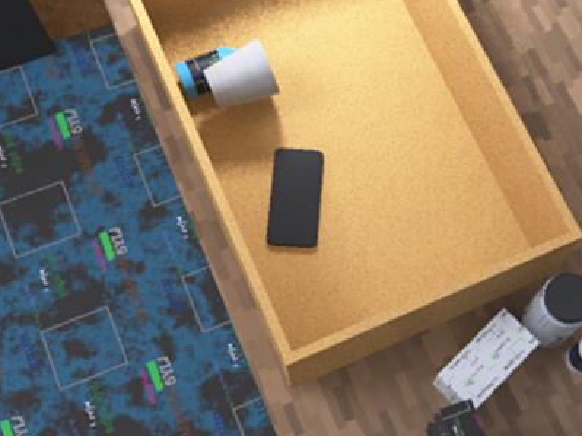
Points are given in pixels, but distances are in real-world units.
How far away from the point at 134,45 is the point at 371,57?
0.35 m

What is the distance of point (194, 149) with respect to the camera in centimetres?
119.9

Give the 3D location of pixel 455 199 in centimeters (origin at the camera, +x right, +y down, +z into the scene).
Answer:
(23.7, -2.8, 134.1)

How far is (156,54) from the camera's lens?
1.25 metres

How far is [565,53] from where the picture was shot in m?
1.42

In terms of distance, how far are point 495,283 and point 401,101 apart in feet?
1.14

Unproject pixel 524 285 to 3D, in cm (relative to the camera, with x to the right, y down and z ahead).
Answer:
(32.5, 9.3, 128.5)

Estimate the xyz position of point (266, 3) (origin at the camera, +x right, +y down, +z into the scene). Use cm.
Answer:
(-3.7, -32.8, 145.9)

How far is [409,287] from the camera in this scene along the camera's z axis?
130.0cm

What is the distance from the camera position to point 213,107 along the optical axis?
1403 millimetres

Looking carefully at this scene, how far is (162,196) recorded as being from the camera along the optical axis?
2364 mm

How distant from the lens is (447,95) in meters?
1.40

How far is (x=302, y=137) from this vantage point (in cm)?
138.2

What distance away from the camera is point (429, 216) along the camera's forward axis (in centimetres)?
133.4
